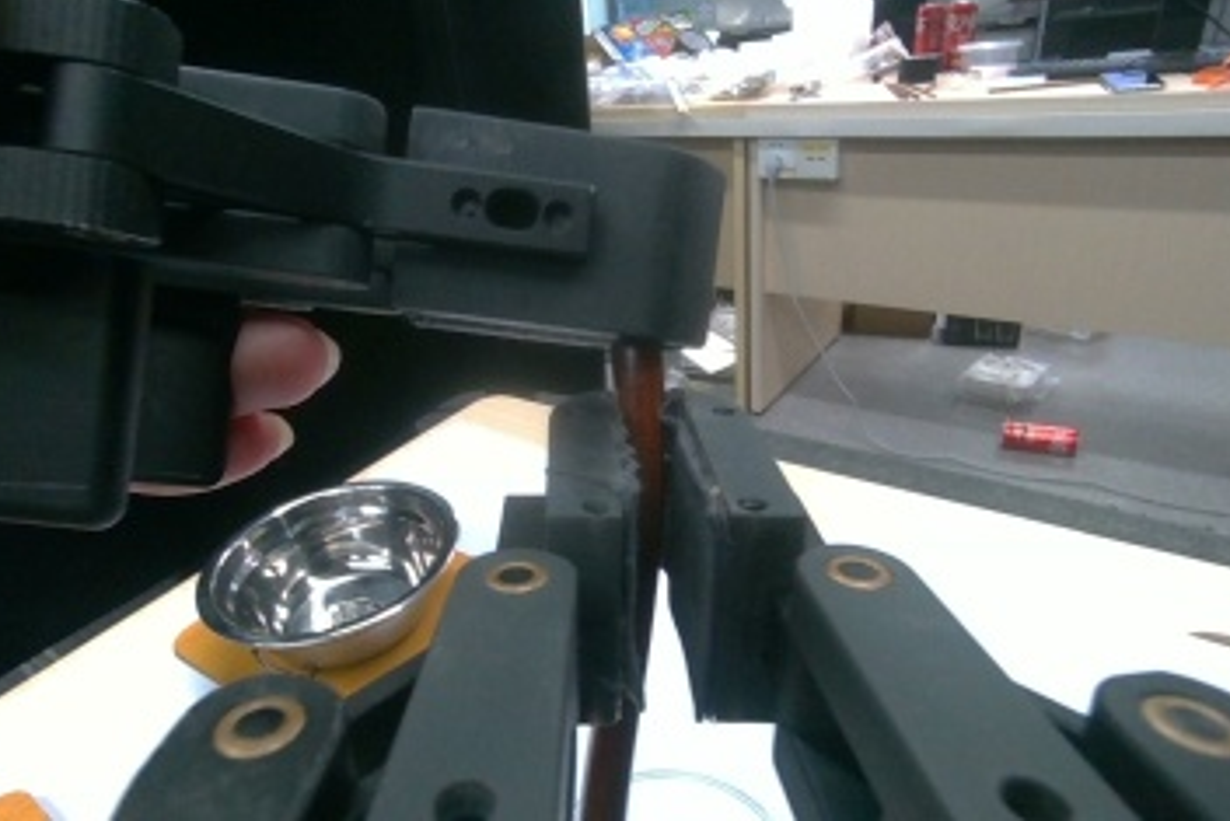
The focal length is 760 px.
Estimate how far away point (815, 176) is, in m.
1.57
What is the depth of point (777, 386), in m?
1.98
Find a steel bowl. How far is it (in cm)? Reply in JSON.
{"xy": [312, 585], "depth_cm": 44.3}
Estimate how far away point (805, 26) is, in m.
1.75
